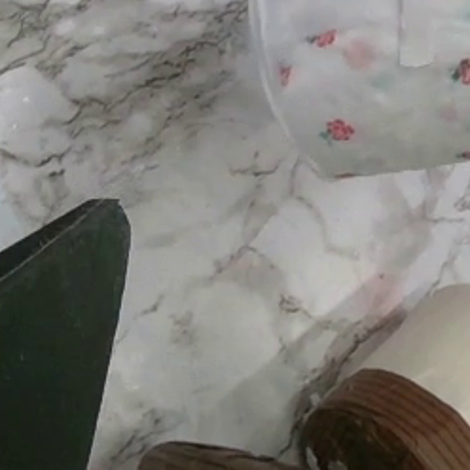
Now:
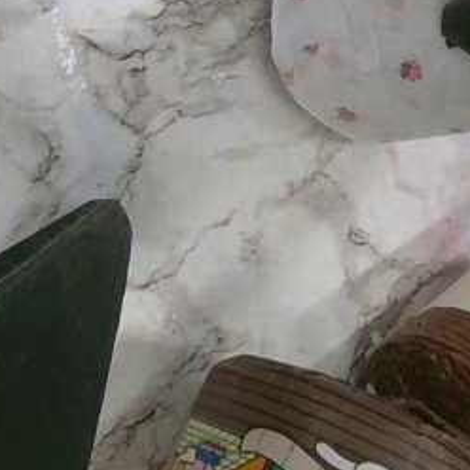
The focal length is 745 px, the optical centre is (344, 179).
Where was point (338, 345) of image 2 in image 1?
[276, 412]
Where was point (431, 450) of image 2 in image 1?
out of view
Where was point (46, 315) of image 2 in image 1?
on the gripper
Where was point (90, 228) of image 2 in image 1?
on the gripper
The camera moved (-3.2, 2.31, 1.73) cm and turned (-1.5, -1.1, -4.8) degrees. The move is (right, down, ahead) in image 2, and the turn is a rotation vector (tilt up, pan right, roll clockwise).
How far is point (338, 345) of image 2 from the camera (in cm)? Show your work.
Match in image 1: (276, 412)
Lens distortion: small
With the camera's turn undone = (276, 412) rotated by (1.5, 1.1, 4.8) degrees = (273, 385)
Parallax in x = 273 - 338 = -65 px
Pixels from centre = 273 - 344 = -71 px
Depth = (focal length * move right - pixels from centre * move ahead) / parallax = (745 * (-3.2) - (-71) * 1.73) / (-65) = (-2384 - (-122.83)) / (-65) = -2261.17 / (-65) = 34.8 cm
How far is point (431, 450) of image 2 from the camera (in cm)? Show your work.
Match in image 1: out of view, so can't triangulate
Depth by eye: about 23.8 cm
